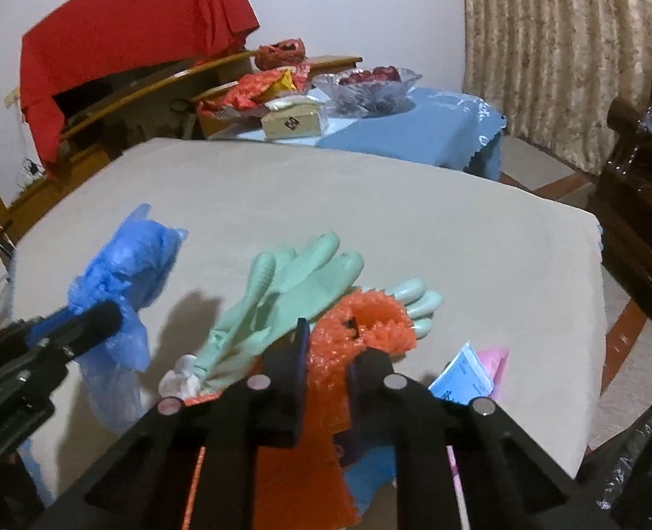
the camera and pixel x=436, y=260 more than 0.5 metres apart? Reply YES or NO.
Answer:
NO.
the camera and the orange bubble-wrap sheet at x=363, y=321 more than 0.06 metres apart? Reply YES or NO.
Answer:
YES.
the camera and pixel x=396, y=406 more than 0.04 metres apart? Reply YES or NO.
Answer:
YES.
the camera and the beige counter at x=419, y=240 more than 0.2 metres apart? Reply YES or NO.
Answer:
YES.
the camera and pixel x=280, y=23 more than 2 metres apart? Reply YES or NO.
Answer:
NO.
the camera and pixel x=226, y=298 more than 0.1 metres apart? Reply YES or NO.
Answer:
YES.
